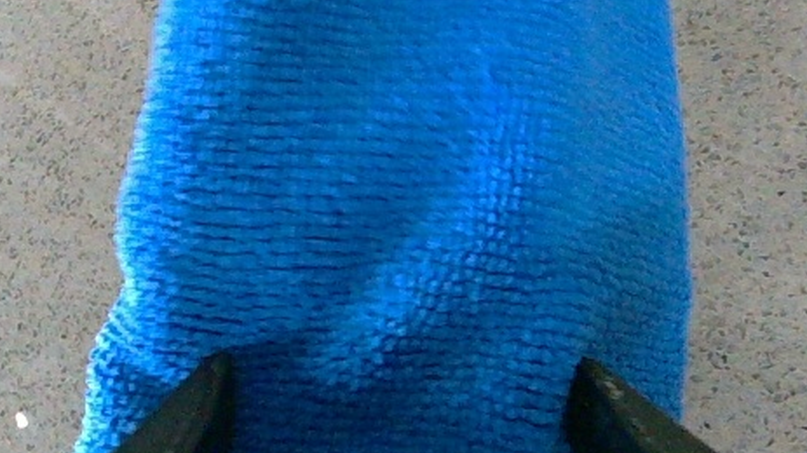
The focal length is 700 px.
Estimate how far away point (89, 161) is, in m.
0.304
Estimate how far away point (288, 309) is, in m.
0.093
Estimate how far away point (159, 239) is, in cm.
9.4
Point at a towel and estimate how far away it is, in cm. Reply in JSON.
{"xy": [408, 159], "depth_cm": 10.1}
